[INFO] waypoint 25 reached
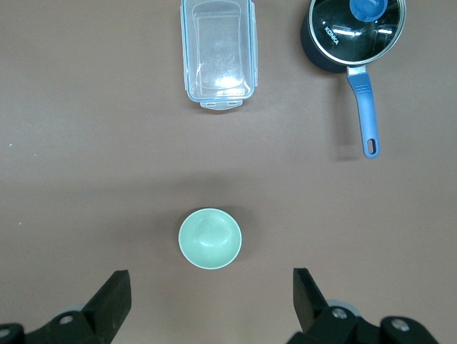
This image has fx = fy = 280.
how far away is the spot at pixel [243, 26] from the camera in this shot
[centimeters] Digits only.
52.7
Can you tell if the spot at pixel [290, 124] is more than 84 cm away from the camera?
No
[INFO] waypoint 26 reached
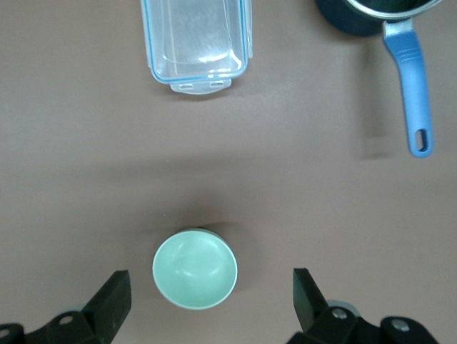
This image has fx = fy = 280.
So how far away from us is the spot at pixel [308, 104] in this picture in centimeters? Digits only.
42.9
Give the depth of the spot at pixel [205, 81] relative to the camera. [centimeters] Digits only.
37.8
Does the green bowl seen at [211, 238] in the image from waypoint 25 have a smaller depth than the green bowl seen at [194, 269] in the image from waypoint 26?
No
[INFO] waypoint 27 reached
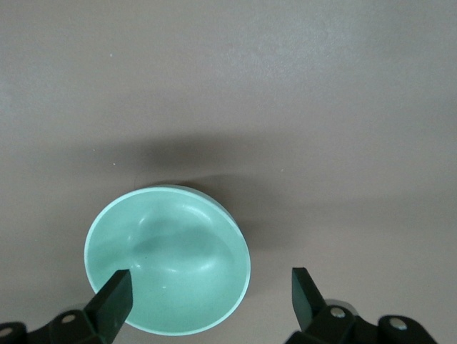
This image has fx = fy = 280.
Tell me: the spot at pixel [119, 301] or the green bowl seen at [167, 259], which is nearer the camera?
spot at pixel [119, 301]
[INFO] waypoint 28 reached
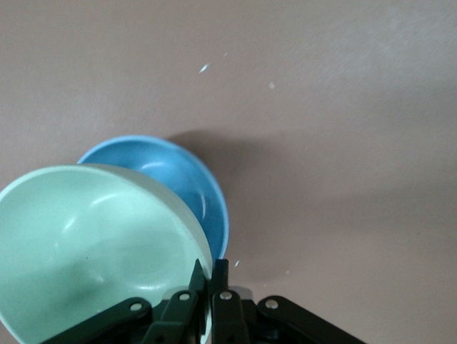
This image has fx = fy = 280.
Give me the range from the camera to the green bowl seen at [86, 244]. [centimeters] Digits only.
18.6
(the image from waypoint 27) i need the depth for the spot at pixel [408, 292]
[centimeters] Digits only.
27.5
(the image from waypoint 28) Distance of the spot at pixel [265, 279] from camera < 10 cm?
No
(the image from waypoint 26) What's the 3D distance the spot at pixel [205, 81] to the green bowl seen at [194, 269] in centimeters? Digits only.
30.9
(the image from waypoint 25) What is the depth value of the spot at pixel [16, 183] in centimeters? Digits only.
63.4
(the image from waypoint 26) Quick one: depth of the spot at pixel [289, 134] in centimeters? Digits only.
43.7
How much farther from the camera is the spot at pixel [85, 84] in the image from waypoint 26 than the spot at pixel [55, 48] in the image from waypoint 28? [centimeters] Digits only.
18.6
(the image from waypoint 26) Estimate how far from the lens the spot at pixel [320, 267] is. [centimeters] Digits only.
47.6
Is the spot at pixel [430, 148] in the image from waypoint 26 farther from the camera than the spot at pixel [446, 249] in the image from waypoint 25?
No
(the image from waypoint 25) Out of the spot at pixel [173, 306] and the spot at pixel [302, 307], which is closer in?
spot at pixel [302, 307]
